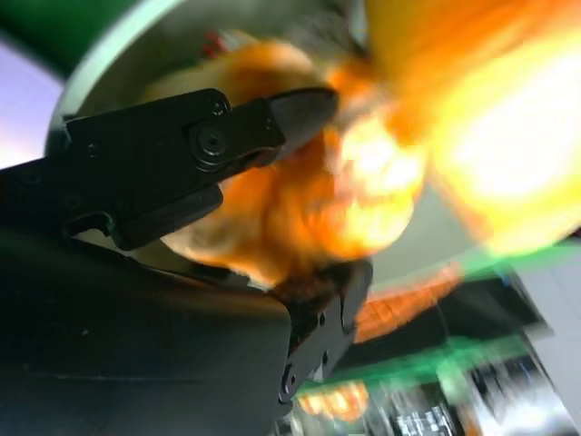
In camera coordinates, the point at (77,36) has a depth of 13.8 centimetres.
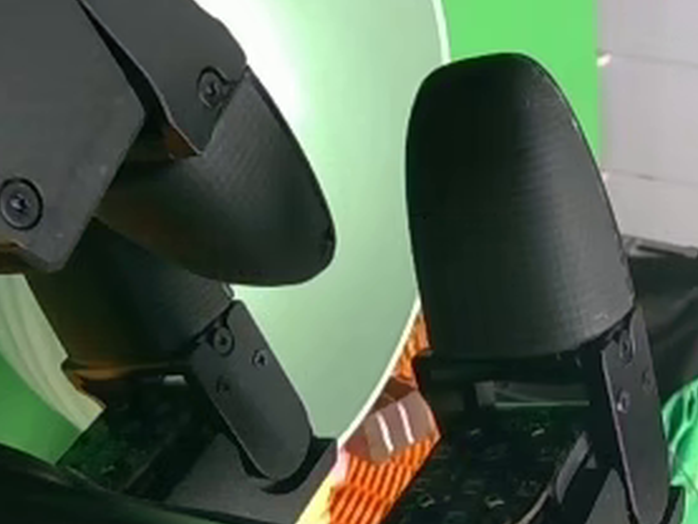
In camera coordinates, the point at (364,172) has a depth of 40.9 centimetres.
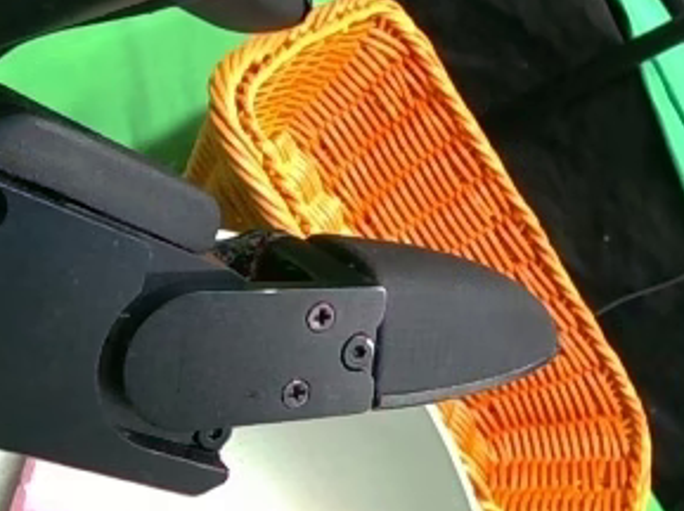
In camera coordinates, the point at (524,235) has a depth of 47.8 centimetres.
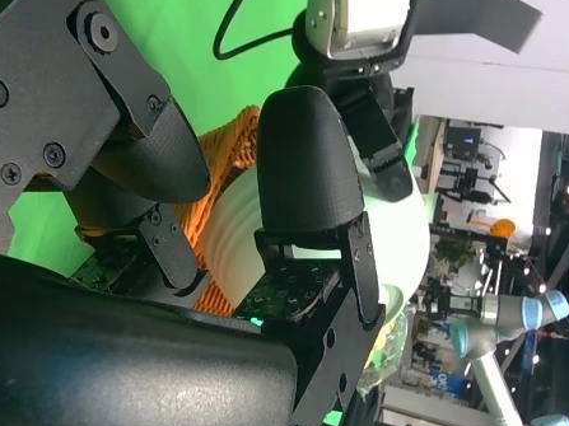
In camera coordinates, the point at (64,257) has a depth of 35.0 centimetres.
